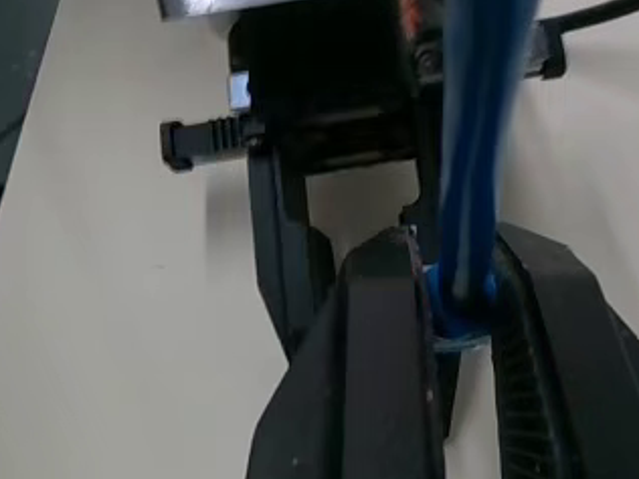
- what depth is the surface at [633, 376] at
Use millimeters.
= 67
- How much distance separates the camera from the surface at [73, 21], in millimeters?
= 293
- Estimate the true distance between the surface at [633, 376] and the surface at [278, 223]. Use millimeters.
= 118
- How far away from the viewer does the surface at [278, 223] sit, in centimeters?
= 17.9
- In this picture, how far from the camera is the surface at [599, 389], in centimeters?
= 6.6
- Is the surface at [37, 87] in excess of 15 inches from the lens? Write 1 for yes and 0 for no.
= 0
